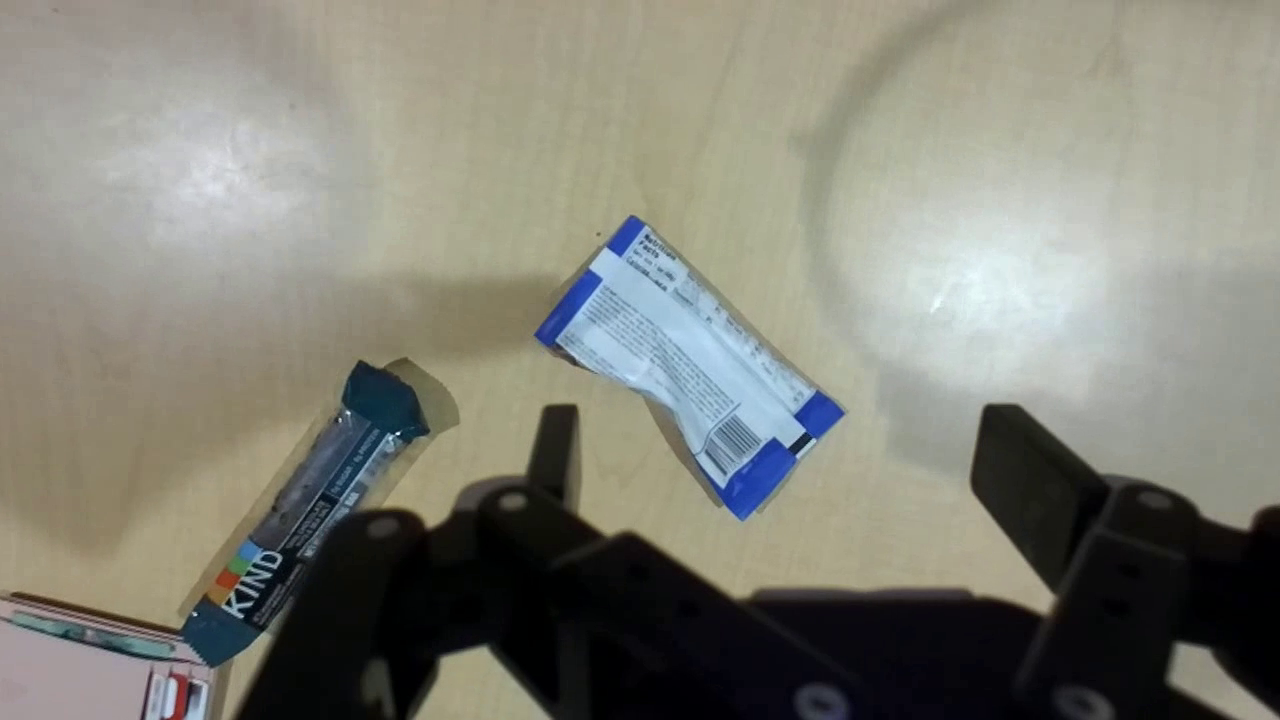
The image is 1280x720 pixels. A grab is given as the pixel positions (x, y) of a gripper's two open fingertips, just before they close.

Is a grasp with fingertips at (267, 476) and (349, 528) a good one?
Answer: Yes

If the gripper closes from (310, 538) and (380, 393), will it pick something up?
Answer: No

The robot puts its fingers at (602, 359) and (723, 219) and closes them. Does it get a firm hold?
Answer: No

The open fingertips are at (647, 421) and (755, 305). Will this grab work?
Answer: Yes

